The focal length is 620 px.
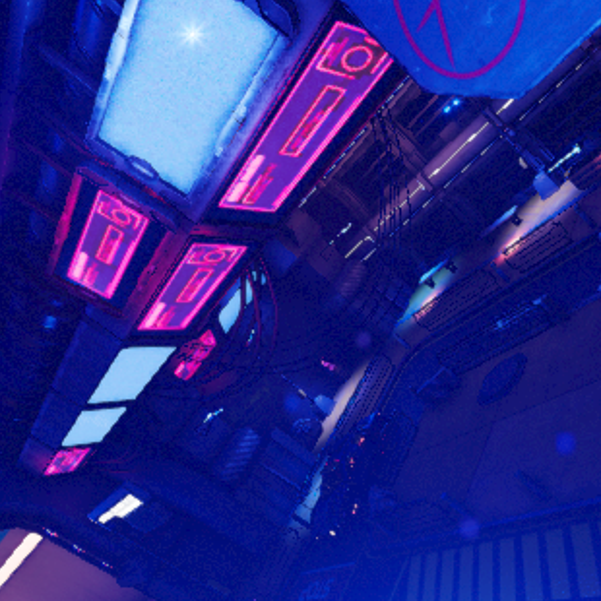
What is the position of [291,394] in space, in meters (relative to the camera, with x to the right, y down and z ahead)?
(-0.35, 5.40, 34.95)

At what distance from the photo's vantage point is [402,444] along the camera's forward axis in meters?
21.6

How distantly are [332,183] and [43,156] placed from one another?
25783 mm

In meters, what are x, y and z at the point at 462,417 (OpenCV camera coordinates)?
(5.43, 3.92, 19.88)

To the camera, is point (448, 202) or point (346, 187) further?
point (346, 187)

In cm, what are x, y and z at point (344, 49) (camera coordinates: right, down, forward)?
(61, -288, 807)

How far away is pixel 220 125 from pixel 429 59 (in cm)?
310

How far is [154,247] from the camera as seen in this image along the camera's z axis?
11358 millimetres

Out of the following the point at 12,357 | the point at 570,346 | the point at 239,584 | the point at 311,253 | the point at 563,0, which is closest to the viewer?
the point at 563,0

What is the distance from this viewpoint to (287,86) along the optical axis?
848 cm

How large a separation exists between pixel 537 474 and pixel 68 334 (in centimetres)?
1241

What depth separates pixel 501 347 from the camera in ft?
69.5

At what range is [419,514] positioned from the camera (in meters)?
17.7

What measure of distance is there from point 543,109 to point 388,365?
1362 centimetres

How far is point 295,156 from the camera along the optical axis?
9821mm

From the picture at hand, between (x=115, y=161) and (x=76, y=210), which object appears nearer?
(x=115, y=161)

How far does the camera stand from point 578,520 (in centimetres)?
1198

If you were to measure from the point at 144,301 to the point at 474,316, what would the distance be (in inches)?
661

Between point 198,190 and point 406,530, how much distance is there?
487 inches

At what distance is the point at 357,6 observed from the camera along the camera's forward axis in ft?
22.7

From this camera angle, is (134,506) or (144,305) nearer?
(144,305)

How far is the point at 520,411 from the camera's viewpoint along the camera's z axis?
667 inches

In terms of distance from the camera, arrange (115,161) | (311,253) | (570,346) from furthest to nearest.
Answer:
1. (311,253)
2. (570,346)
3. (115,161)
